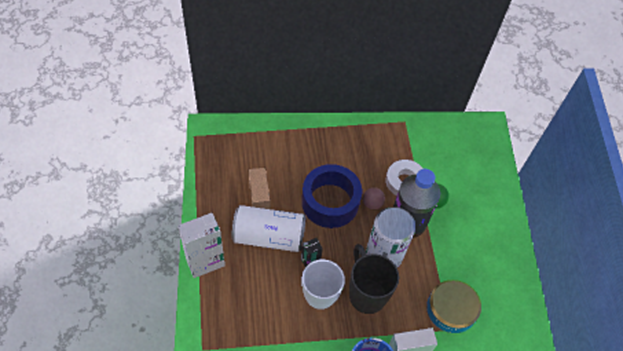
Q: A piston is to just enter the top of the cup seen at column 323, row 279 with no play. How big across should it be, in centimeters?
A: 6 centimeters.
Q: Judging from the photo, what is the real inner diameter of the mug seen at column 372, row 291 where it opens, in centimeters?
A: 7 centimeters.
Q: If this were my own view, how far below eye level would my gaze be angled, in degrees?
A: 58 deg.
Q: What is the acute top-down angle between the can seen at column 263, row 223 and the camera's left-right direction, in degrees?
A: 7 deg.
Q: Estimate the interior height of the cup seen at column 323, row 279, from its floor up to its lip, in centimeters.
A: 7 centimeters.
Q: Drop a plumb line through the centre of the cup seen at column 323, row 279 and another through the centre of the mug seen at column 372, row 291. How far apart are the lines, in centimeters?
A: 8 centimeters.
